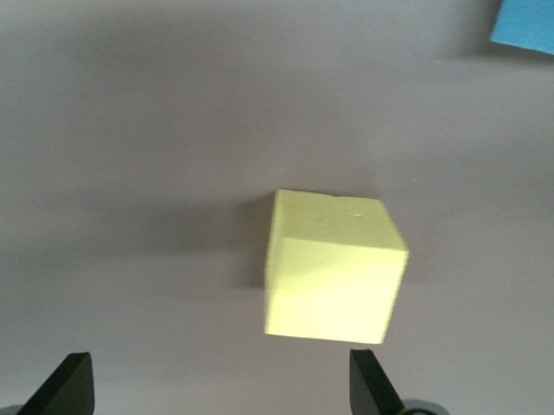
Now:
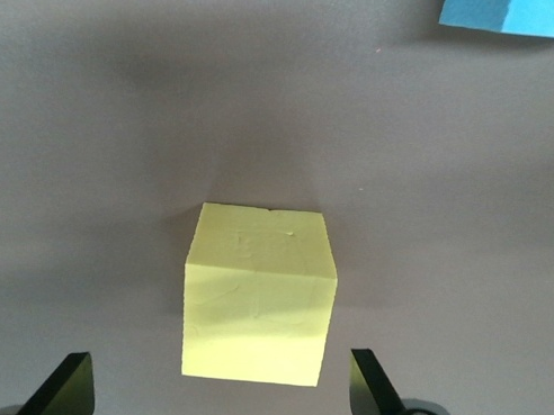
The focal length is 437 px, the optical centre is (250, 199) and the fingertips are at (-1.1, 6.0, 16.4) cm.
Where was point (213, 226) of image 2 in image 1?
[294, 208]
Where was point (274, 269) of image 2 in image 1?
[354, 243]
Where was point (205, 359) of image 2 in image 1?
[288, 319]
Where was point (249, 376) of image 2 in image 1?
[323, 334]
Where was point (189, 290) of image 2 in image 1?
[284, 260]
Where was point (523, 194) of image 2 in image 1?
[551, 185]
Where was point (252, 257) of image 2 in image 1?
[334, 233]
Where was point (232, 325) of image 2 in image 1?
[314, 290]
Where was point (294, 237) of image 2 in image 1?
[363, 218]
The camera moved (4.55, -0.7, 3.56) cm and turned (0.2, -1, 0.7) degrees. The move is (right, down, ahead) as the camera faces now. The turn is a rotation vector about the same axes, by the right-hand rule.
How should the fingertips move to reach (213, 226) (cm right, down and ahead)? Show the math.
In image 1: (294, 208)
Lens distortion: small
Without the rotation = (294, 208) rotated by (-0.2, 1, -0.7) degrees = (302, 209)
Disparity in x = 302 − 213 = 89 px
Pixels from centre = 302 − 250 = 52 px
Depth = (focal length × move right − pixels from centre × move ahead) ÷ disparity = (437 × 4.55 − 52 × 3.56) ÷ 89 = (1988.35 − 185.12) ÷ 89 = 1803.23 ÷ 89 = 20.3 cm
Right of the camera = (x − centre x) × depth ÷ focal length = (213 − 250) × 20.3 ÷ 437 = -1.7 cm
Down from the camera = (y − centre y) × depth ÷ focal length = (226 − 199) × 20.3 ÷ 437 = 1.3 cm
Offset = (right, down, depth) − fingertips = (-1.7, 1.3, 20.3) − (-1.1, 6.0, 16.4) = (-0.6, -4.7, 3.9) cm
If I closed now, would that point be between the fingertips? no
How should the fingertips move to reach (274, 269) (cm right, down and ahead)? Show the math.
In image 1: (354, 243)
Lens distortion: small
Without the rotation = (354, 243) rotated by (-0.2, 1, -0.7) degrees = (363, 243)
Disparity in x = 363 − 274 = 89 px
Pixels from centre = 363 − 250 = 113 px
Depth = (focal length × move right − pixels from centre × move ahead) ÷ disparity = (437 × 4.55 − 113 × 3.56) ÷ 89 = (1988.35 − 402.28) ÷ 89 = 1586.07 ÷ 89 = 17.8 cm
Right of the camera = (x − centre x) × depth ÷ focal length = (274 − 250) × 17.8 ÷ 437 = 1.0 cm
Down from the camera = (y − centre y) × depth ÷ focal length = (269 − 199) × 17.8 ÷ 437 = 2.9 cm
Offset = (right, down, depth) − fingertips = (1.0, 2.9, 17.8) − (-1.1, 6.0, 16.4) = (2.1, -3.1, 1.4) cm
If I closed now, would that point be between the fingertips? no
